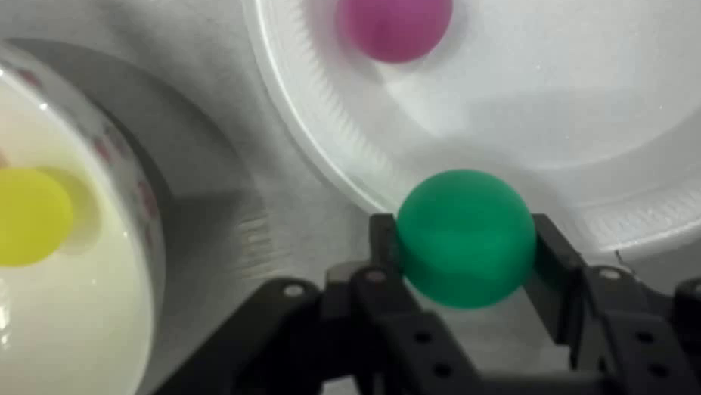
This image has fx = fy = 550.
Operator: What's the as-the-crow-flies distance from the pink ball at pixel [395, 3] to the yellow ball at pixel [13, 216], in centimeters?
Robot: 16.3 cm
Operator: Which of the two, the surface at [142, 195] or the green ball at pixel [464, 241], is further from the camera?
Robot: the surface at [142, 195]
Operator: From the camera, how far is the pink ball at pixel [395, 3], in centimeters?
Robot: 18.6 cm
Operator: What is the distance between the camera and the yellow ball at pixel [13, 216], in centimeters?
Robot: 21.2 cm
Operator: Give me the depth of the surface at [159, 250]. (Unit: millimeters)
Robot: 194 mm
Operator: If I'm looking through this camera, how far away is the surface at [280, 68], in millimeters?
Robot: 203 mm
